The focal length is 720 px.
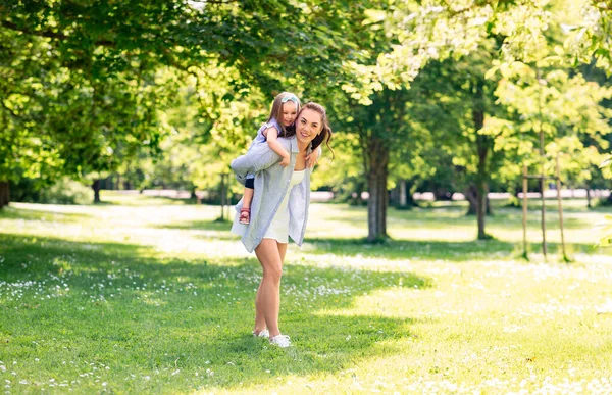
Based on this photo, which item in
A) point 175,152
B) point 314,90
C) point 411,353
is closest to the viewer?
point 411,353

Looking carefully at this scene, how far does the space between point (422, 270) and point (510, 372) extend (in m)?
9.22

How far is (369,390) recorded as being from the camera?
18.1 feet

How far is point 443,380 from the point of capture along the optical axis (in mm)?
5820

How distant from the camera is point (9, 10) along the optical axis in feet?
40.5

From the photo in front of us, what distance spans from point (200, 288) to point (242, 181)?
497 cm

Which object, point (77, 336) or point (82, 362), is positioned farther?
point (77, 336)

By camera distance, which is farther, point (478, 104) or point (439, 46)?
point (478, 104)

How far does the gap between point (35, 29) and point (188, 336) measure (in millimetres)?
9521

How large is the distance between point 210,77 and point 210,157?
61.1ft

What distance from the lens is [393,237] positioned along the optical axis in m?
29.6

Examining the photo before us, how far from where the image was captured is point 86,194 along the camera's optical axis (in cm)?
4912

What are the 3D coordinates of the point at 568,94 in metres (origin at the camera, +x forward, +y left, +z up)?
(17.22, -6.24, 2.45)

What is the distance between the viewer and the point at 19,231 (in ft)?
75.6

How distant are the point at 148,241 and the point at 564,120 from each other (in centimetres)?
1286

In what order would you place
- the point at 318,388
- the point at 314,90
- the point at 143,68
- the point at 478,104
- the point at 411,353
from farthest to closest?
the point at 478,104
the point at 143,68
the point at 314,90
the point at 411,353
the point at 318,388

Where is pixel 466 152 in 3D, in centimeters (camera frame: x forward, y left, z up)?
(2797, -620, 173)

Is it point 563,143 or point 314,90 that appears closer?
point 314,90

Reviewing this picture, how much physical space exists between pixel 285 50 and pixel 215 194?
1780 inches

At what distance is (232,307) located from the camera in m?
9.91

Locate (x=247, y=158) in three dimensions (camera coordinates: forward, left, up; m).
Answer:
(6.99, 0.57, 0.37)

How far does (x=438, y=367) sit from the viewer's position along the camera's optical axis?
6.21 m

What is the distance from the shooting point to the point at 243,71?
13.1 meters
